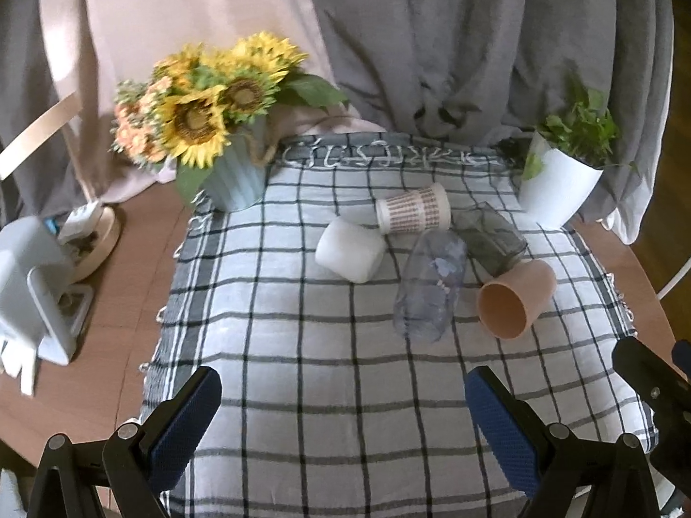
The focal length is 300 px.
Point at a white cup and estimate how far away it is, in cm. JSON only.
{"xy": [353, 251], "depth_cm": 33.9}
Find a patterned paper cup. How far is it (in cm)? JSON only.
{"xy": [423, 209], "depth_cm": 38.6}
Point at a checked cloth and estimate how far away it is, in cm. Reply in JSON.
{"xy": [339, 443], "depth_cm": 26.4}
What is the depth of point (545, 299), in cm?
30.3
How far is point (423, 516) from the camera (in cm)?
21.5
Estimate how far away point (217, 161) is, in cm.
36.4
